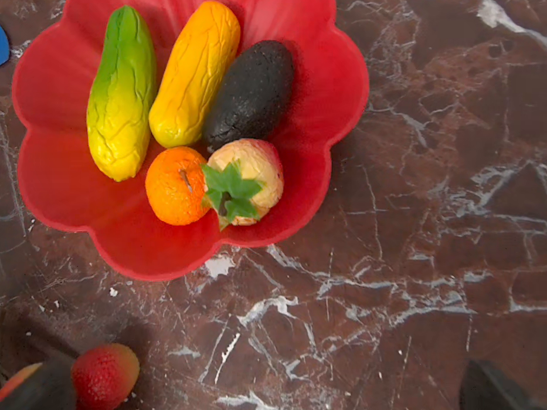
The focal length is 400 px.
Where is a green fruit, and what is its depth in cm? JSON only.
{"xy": [122, 93], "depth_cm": 28.5}
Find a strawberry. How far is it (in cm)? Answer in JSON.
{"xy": [106, 369], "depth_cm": 24.1}
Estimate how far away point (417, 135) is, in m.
0.304
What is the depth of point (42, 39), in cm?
30.6
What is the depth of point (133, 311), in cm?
28.2
